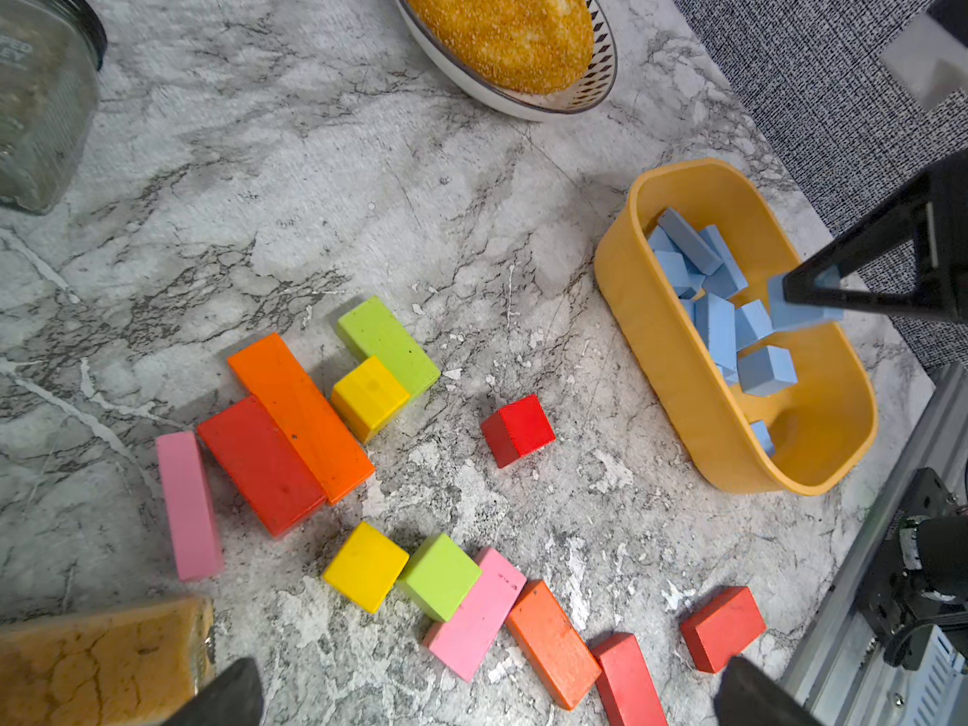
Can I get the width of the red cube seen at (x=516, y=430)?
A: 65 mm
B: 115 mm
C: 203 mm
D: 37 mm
D
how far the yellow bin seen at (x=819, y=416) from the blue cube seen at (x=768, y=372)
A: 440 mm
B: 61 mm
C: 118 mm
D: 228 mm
B
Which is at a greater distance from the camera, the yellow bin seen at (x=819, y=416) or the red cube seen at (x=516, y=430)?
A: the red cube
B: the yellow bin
B
